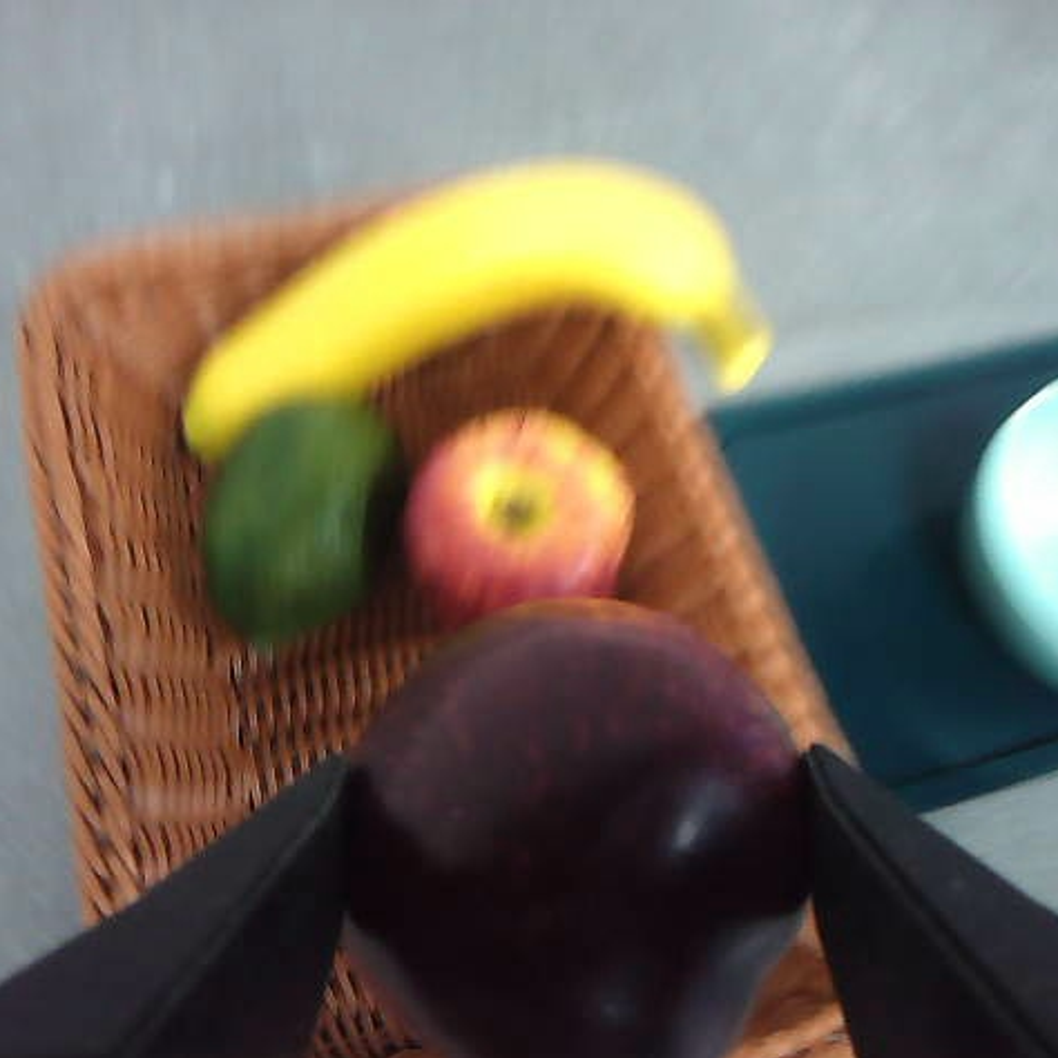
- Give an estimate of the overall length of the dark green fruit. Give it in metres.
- 0.077 m
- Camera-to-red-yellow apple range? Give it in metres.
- 0.296 m
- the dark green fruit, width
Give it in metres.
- 0.054 m
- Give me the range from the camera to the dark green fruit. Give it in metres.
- 0.301 m
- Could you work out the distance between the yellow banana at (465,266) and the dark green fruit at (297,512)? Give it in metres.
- 0.094 m
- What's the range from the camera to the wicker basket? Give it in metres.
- 0.290 m
